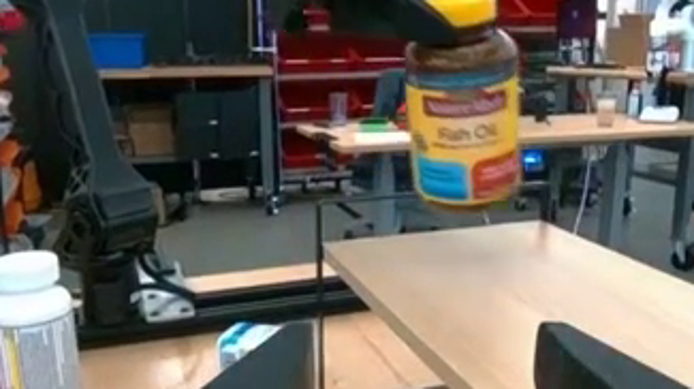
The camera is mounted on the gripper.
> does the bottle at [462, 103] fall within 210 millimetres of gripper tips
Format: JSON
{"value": false}
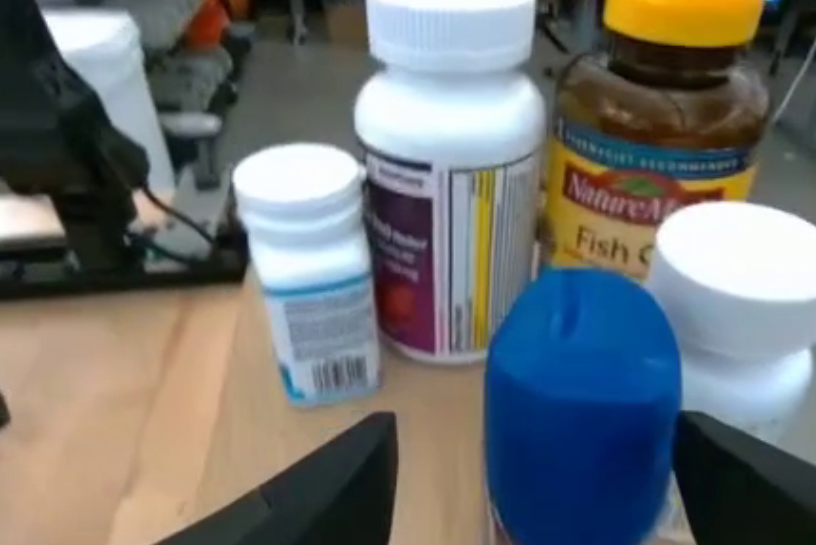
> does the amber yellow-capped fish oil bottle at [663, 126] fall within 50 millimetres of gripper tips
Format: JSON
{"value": false}
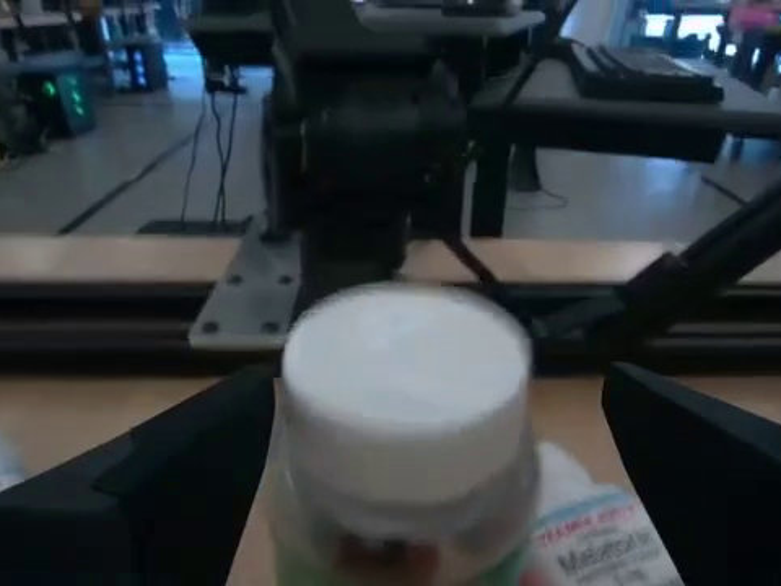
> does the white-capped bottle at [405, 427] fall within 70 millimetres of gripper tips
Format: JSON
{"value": true}
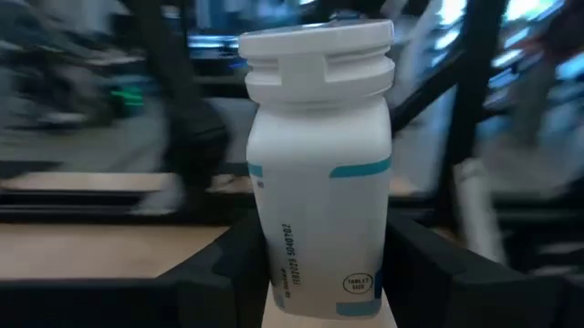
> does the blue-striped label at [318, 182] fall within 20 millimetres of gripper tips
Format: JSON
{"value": false}
